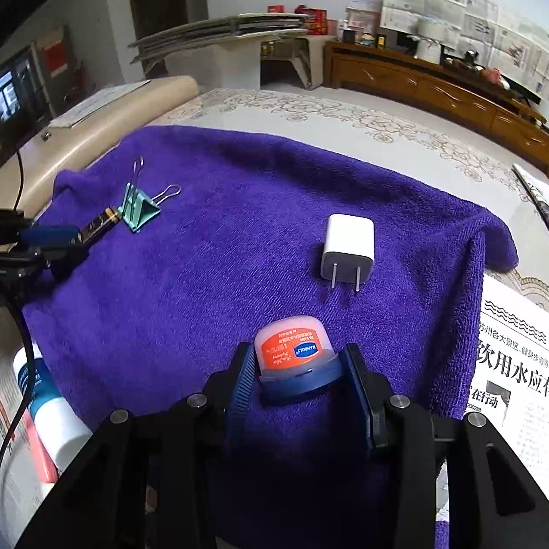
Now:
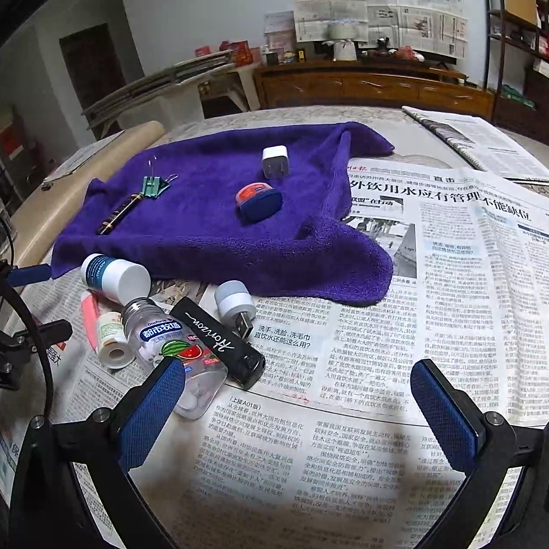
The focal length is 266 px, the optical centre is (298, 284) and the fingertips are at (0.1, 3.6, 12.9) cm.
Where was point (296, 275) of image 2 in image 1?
out of view
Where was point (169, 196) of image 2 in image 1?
[153, 237]
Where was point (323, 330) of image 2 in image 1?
out of view
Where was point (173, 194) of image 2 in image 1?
[160, 237]
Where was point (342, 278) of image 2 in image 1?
out of view
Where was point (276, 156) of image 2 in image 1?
[353, 252]
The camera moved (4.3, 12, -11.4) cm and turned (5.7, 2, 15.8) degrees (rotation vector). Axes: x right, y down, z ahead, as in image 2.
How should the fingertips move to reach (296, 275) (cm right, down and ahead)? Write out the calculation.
Same point in image 1: out of view, so can't triangulate
Estimated depth ≈ 16.6 cm
Right of the camera = (x - centre x) × depth / focal length = (296 - 298) × 16.6 / 266 = -0.1 cm
Down from the camera = (y - centre y) × depth / focal length = (275 - 284) × 16.6 / 266 = -0.6 cm
Offset = (right, down, depth) - fingertips = (-0.1, -0.6, 16.6) - (0.1, 3.6, 12.9) = (-0.2, -4.2, 3.7) cm
Would the fingertips close on that exact spot? no
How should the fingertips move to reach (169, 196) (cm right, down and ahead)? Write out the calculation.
Same point in image 1: (153, 237)
Lens distortion: too large to triangulate
Estimated depth ≈ 28.1 cm
Right of the camera ≈ -15.6 cm
Down from the camera ≈ -10.6 cm
Offset = (right, down, depth) - fingertips = (-15.6, -10.6, 28.1) - (0.1, 3.6, 12.9) = (-15.7, -14.2, 15.2) cm
Would the fingertips close on that exact spot? no
